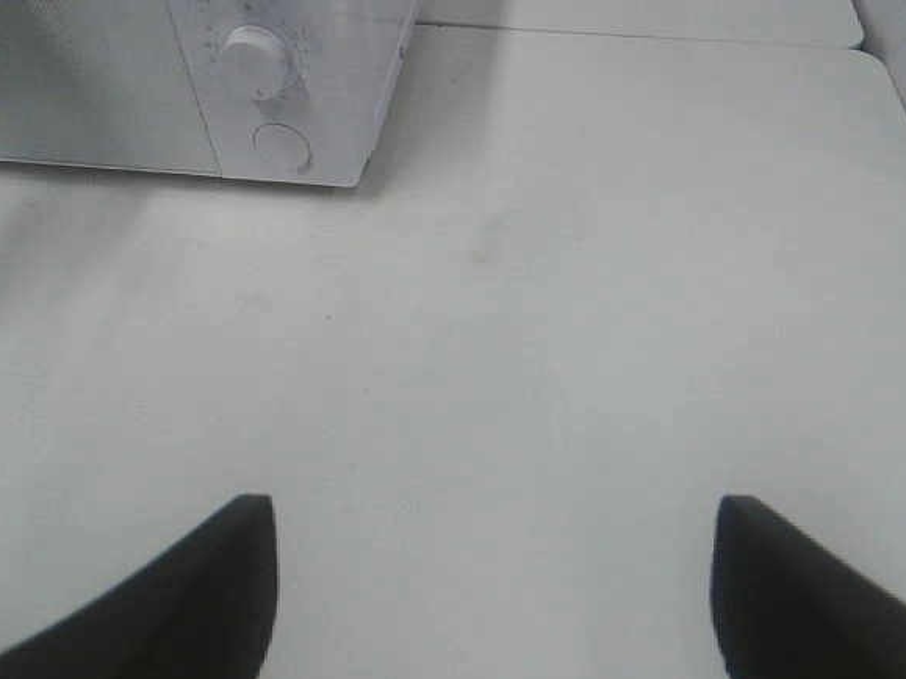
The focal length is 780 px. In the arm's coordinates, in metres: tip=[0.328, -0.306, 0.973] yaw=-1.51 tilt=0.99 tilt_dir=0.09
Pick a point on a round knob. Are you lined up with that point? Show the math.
Round knob: pixel (255, 58)
Going straight down, the gripper lands: below the picture
Gap right in the picture ~ -0.132 m
Gap up in the picture ~ 0.339 m
Picture right, in the arm's axes = (cos(yaw), sin(yaw)) = (cos(-1.51), sin(-1.51)) = (0.061, -0.998)
Picture up, in the arm's axes = (-sin(yaw), cos(yaw)) = (0.998, 0.061)
Move = gap right * picture right + gap up * picture up = -0.132 * (0.061, -0.998) + 0.339 * (0.998, 0.061) = (0.330, 0.152) m
Goal = tip + move = (0.328, -0.306) + (0.330, 0.152) = (0.658, -0.154) m
Distance to move = sqrt(0.330**2 + 0.152**2) = 0.363 m
Lined up (within 0.02 m)? 0.363 >= 0.02, so no
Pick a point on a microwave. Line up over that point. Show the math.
Microwave: pixel (244, 89)
Going straight down, the gripper lands: below the picture
Gap right in the picture ~ -0.144 m
Gap up in the picture ~ 0.339 m
Picture right, in the arm's axes = (cos(yaw), sin(yaw)) = (cos(-1.51), sin(-1.51)) = (0.061, -0.998)
Picture up, in the arm's axes = (-sin(yaw), cos(yaw)) = (0.998, 0.061)
Move = gap right * picture right + gap up * picture up = -0.144 * (0.061, -0.998) + 0.339 * (0.998, 0.061) = (0.330, 0.164) m
Goal = tip + move = (0.328, -0.306) + (0.330, 0.164) = (0.658, -0.142) m
Distance to move = sqrt(0.330**2 + 0.164**2) = 0.369 m
Already lined up (within 0.02 m)? 0.369 >= 0.02, so no
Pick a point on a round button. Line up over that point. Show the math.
Round button: pixel (280, 144)
Going straight down, the gripper lands: below the picture
Gap right in the picture ~ -0.138 m
Gap up in the picture ~ 0.352 m
Picture right, in the arm's axes = (cos(yaw), sin(yaw)) = (cos(-1.51), sin(-1.51)) = (0.061, -0.998)
Picture up, in the arm's axes = (-sin(yaw), cos(yaw)) = (0.998, 0.061)
Move = gap right * picture right + gap up * picture up = -0.138 * (0.061, -0.998) + 0.352 * (0.998, 0.061) = (0.343, 0.159) m
Goal = tip + move = (0.328, -0.306) + (0.343, 0.159) = (0.671, -0.147) m
Distance to move = sqrt(0.343**2 + 0.159**2) = 0.378 m
Already lined up (within 0.02 m)? 0.378 >= 0.02, so no
